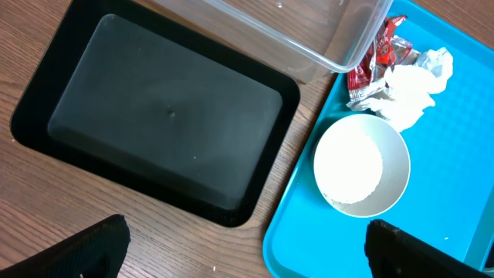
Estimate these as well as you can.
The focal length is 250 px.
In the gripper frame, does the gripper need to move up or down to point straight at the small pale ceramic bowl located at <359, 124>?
Down.
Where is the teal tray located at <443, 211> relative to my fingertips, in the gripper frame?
Right: 27.9 cm, then down: 17.5 cm, then forward: 20.3 cm.
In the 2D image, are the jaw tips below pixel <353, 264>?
No.
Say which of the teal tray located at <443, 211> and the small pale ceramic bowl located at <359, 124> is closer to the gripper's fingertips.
The small pale ceramic bowl.
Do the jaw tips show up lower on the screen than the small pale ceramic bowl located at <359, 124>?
Yes.
